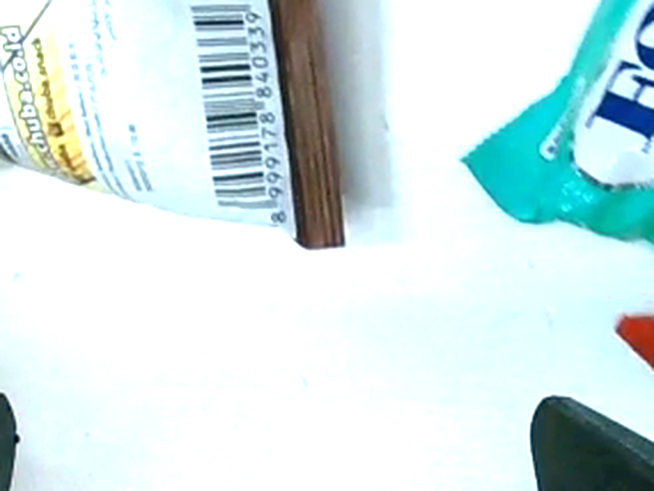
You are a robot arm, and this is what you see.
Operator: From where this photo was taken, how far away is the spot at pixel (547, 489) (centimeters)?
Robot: 14.3 cm
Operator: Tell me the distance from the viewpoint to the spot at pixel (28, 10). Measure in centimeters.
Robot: 25.4 cm
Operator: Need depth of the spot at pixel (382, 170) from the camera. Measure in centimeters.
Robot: 29.6 cm
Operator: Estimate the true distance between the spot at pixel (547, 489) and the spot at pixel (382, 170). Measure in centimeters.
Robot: 16.7 cm
